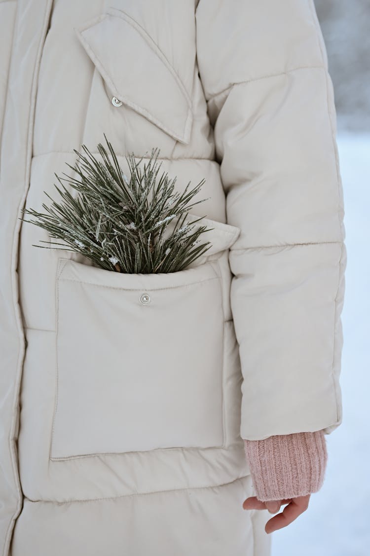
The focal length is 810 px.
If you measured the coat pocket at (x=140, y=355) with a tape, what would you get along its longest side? The estimate for the length of the coat pocket at (x=140, y=355) is 31.3 cm.
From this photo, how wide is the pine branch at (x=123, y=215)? In reality, the pine branch at (x=123, y=215) is 19.7 cm wide.
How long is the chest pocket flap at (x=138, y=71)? Tip to tip, the chest pocket flap at (x=138, y=71) measures about 18.6 cm.
